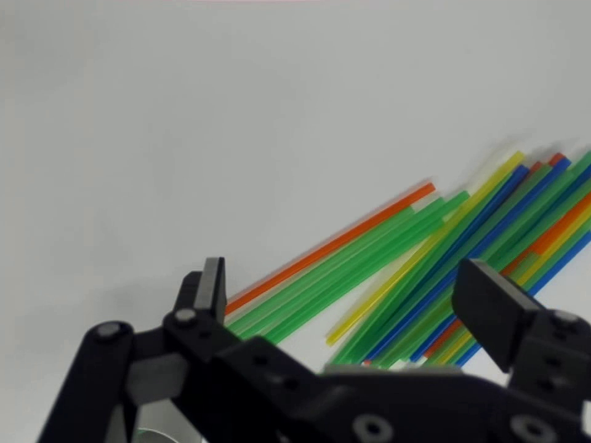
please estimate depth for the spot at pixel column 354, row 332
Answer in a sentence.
The spot at pixel column 354, row 332 sits 17.2 in from the camera.
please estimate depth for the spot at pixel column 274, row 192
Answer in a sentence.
The spot at pixel column 274, row 192 sits 15.4 in from the camera.
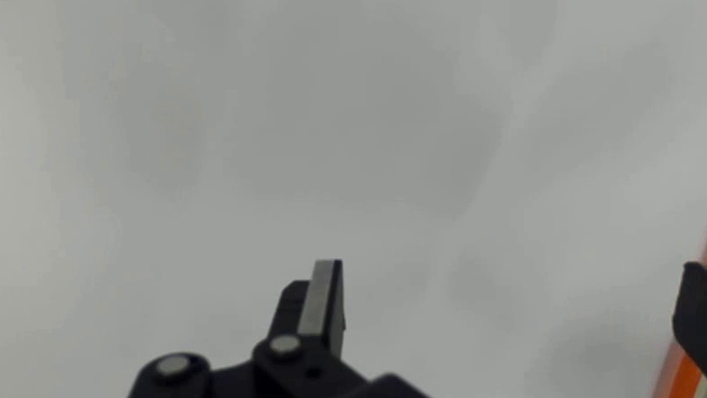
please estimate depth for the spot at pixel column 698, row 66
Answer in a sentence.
The spot at pixel column 698, row 66 sits 7.1 in from the camera.
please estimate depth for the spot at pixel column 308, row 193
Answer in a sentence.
The spot at pixel column 308, row 193 sits 8.2 in from the camera.
